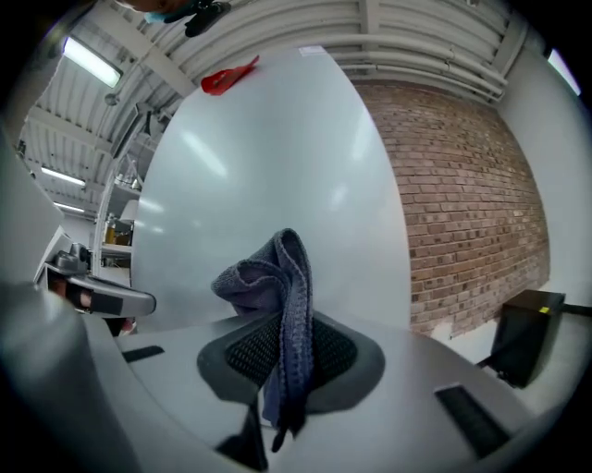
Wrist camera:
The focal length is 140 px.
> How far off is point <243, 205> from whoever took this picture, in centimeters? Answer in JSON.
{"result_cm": 14.8}
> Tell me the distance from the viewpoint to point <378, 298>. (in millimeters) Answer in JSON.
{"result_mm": 107}
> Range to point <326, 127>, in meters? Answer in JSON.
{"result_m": 0.141}
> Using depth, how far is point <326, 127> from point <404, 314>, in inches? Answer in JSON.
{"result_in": 8.5}
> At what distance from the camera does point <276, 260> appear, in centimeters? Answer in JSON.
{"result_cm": 10.5}
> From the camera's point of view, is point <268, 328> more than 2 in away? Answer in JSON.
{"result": true}
